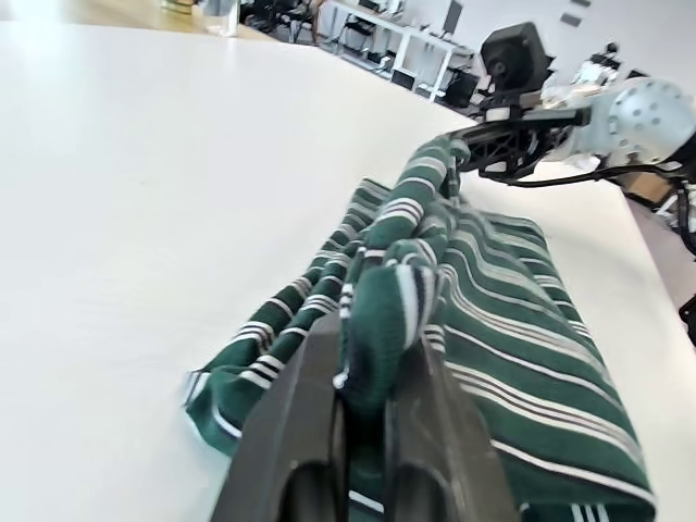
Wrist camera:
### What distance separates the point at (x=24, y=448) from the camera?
4.0 in

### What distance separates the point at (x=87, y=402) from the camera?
4.6 in

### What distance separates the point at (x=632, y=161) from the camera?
12.1 in

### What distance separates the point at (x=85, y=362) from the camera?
5.0 in

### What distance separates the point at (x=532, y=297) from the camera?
7.5 in

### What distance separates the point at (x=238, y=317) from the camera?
6.3 in

